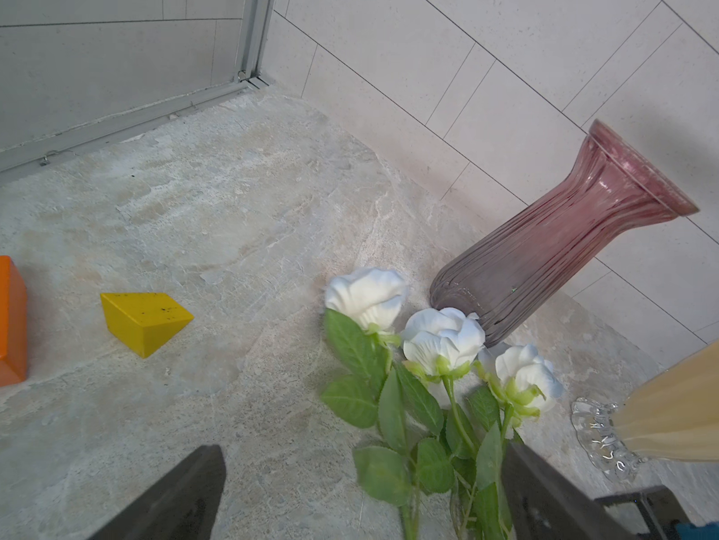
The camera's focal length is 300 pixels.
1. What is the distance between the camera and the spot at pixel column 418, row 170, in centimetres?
54.0 centimetres
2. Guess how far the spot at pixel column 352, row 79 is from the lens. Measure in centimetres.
50.0 centimetres
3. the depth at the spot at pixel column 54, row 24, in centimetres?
26.9 centimetres
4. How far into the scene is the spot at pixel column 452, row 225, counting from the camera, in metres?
0.482 metres
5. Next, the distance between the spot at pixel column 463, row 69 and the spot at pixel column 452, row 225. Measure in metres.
0.211 metres
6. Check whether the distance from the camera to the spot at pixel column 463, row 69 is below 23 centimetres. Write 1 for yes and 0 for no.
0
